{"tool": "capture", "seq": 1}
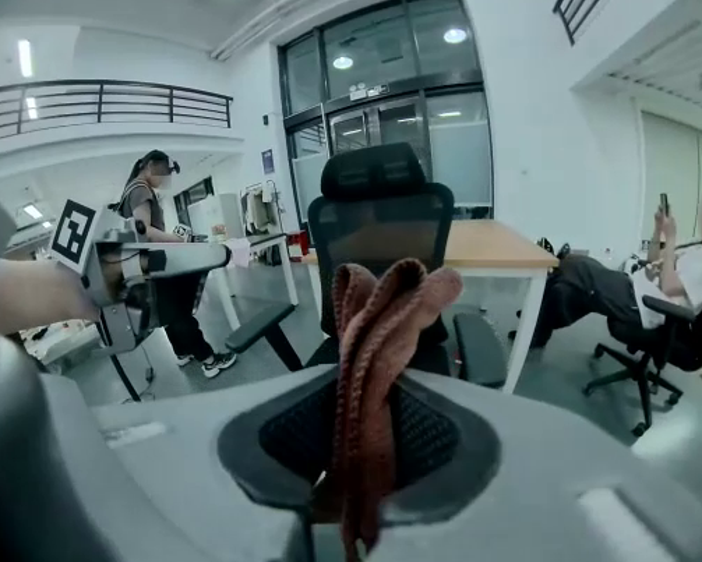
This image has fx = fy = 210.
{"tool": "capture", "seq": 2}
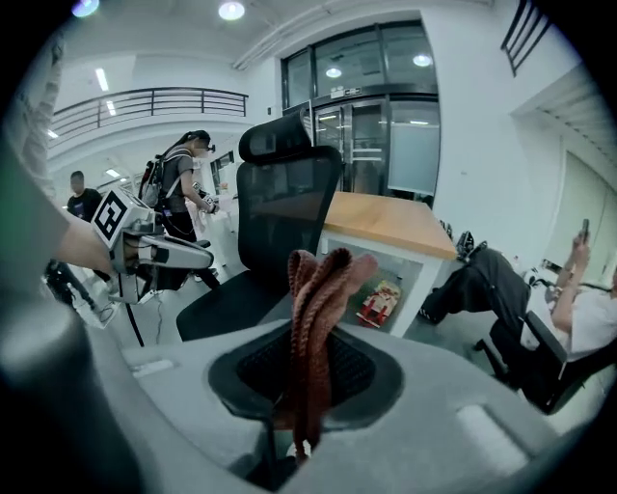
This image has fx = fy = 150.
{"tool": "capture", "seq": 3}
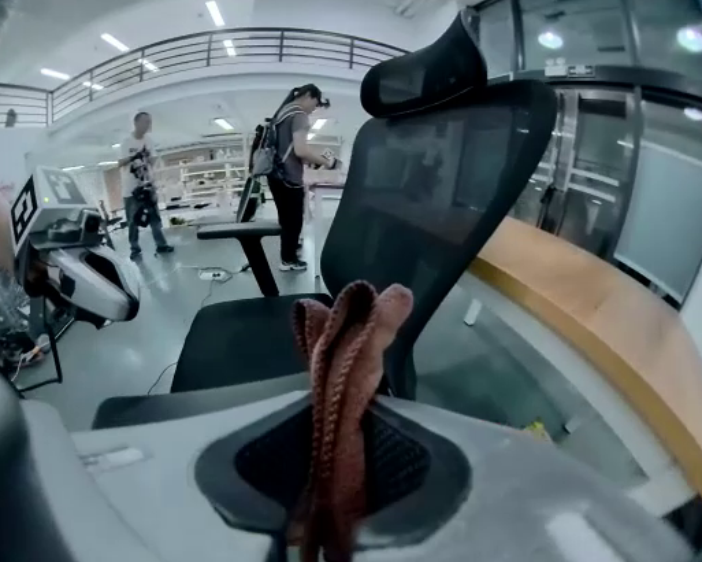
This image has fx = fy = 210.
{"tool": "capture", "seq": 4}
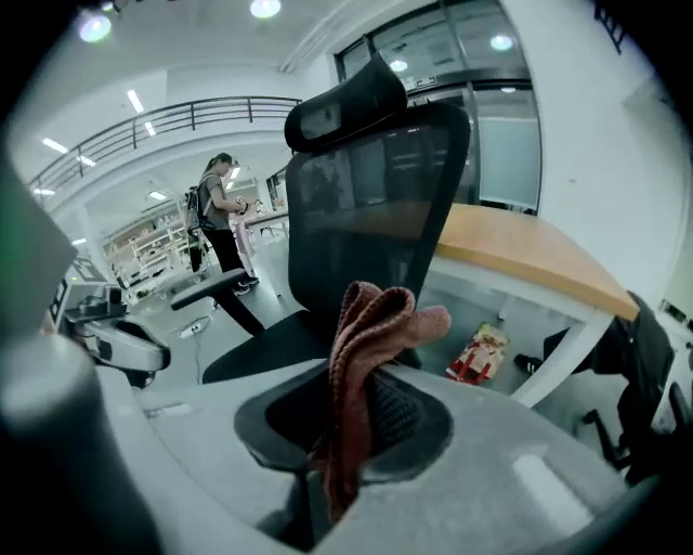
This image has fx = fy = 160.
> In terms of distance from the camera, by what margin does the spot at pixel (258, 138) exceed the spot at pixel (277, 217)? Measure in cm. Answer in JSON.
{"result_cm": 122}
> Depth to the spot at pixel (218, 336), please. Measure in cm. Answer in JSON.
{"result_cm": 115}
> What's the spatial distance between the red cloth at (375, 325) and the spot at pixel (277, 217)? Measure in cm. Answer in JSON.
{"result_cm": 147}
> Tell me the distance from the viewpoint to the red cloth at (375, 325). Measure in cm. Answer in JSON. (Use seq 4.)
{"result_cm": 9}
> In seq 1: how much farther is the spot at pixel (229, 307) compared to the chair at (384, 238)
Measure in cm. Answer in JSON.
{"result_cm": 76}
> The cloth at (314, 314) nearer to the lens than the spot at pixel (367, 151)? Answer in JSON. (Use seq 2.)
{"result": true}
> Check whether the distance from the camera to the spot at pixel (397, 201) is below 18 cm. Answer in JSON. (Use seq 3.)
{"result": false}
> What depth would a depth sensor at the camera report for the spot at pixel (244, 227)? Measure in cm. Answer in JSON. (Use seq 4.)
{"result_cm": 134}
